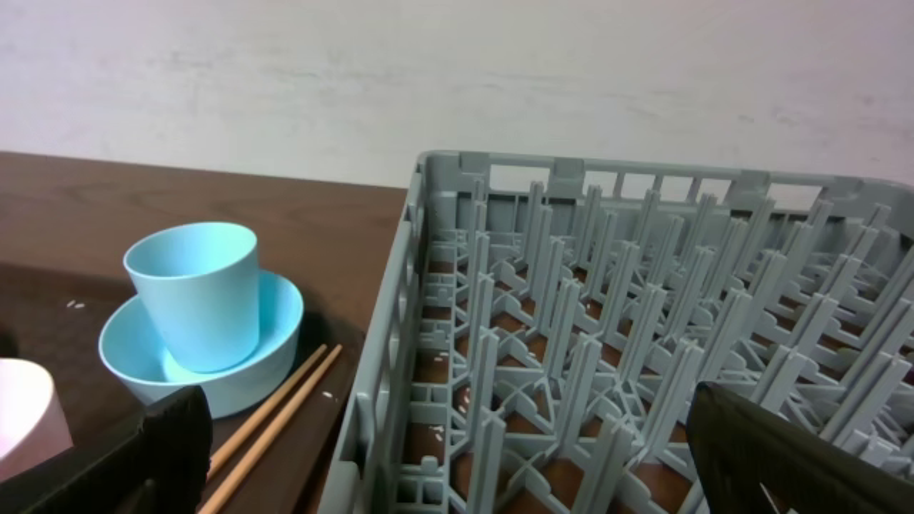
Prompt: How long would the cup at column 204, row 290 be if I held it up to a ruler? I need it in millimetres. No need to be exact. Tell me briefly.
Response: 99 millimetres or so.

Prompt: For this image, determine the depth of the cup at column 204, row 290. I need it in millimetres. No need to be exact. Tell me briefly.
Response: Roughly 273 millimetres from the viewpoint.

